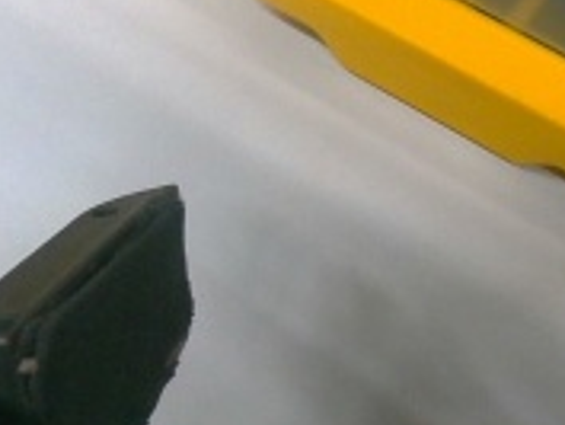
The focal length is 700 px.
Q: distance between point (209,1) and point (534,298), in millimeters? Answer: Around 108 millimeters.
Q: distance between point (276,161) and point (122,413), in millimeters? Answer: Around 86 millimeters.
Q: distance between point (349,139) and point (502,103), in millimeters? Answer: Around 37 millimeters.
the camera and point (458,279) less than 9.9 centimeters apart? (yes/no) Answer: No.
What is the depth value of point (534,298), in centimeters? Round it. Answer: Around 14 centimeters.
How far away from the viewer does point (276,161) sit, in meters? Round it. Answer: Around 0.16 meters.
